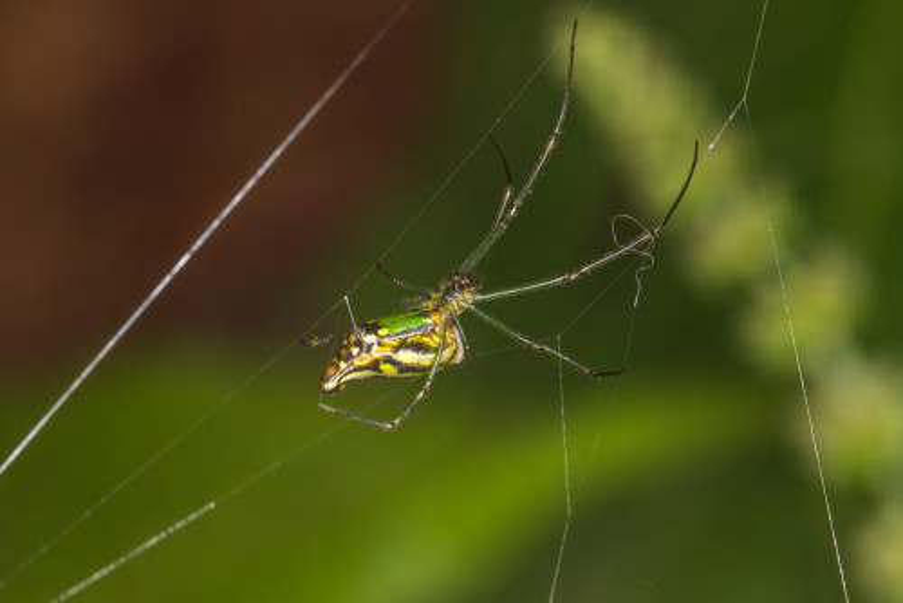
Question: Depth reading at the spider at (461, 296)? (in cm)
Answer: 8 cm

